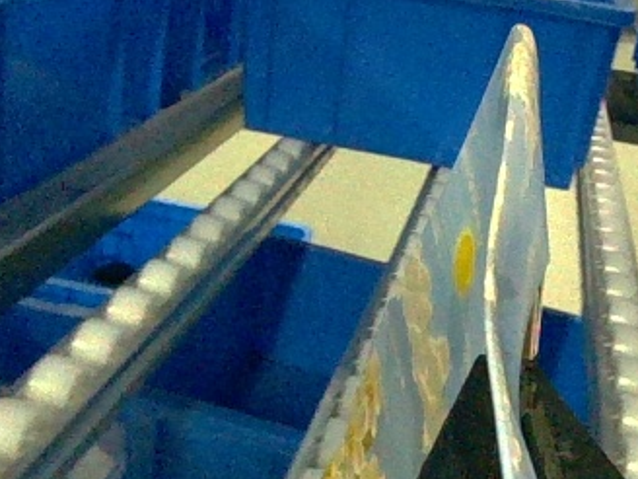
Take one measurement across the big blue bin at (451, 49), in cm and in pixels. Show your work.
True size ≈ 31.7 cm
Edge pixels: (235, 10), (605, 77)
Size in the image = √((605 - 235)² + (77 - 10)²) = 376 px
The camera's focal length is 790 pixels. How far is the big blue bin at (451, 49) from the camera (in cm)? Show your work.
Depth = focal length × true size / size in the image = 790 × 31.7 / 376 = 66.6 cm
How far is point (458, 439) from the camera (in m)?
0.08
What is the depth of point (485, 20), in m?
0.64
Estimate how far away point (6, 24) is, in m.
0.44
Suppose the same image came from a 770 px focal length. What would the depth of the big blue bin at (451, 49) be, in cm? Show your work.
Depth = focal length × true size / size in the image = 770 × 31.7 / 376 = 64.9 cm
